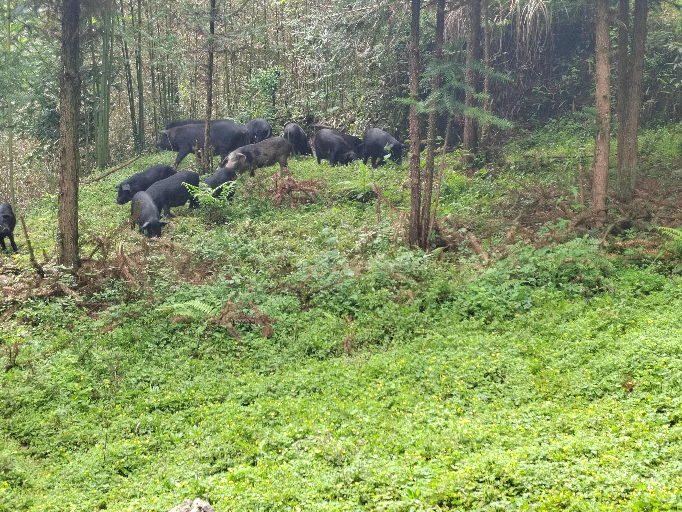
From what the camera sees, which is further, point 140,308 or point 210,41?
point 210,41

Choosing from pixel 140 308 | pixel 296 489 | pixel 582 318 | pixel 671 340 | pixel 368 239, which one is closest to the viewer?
pixel 296 489

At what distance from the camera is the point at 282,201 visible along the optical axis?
1290 centimetres

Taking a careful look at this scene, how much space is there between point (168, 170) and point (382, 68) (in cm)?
742

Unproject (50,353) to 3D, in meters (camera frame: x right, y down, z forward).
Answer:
(-3.27, 1.10, 6.72)

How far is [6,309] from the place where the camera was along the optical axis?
7.82m

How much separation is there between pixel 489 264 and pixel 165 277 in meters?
4.66

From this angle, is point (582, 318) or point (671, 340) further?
point (582, 318)

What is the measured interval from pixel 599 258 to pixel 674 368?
289 centimetres

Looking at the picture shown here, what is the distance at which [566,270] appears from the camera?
767 cm

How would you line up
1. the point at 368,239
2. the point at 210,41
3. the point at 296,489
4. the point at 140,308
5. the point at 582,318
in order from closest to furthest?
the point at 296,489, the point at 582,318, the point at 140,308, the point at 368,239, the point at 210,41

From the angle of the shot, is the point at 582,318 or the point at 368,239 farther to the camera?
the point at 368,239

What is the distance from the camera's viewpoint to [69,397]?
5.92 meters

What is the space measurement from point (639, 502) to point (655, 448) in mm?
779

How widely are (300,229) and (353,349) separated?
459 centimetres

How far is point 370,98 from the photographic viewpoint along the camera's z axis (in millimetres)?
18125

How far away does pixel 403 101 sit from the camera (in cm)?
860

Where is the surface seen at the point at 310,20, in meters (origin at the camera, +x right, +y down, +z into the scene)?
(-1.03, -8.00, 20.22)

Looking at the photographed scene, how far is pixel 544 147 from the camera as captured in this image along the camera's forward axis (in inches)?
573

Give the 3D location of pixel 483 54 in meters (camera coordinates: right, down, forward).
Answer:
(3.95, -5.60, 16.49)

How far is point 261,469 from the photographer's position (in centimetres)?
446

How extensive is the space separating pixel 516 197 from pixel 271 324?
19.8 ft

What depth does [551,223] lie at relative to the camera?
9.42 m
